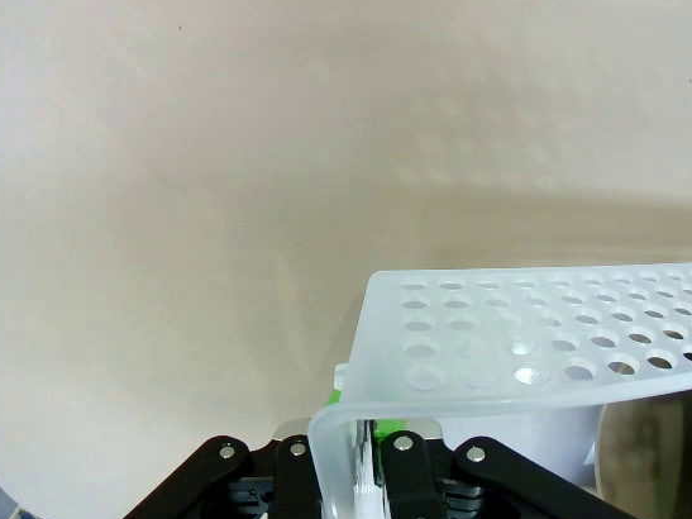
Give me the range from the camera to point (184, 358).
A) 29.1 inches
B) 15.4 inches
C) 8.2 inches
C) 8.2 inches
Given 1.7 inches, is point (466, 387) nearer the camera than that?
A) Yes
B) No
B) No
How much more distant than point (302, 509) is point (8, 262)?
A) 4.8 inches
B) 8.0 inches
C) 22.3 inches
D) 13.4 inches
A) 4.8 inches
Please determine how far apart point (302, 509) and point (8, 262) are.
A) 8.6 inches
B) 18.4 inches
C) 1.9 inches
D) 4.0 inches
A) 8.6 inches
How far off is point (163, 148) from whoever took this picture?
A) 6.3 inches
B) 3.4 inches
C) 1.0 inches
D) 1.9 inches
A) 6.3 inches
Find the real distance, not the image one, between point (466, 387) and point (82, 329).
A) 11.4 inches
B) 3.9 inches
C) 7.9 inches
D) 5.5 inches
C) 7.9 inches
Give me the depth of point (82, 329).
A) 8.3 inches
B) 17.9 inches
A) 8.3 inches
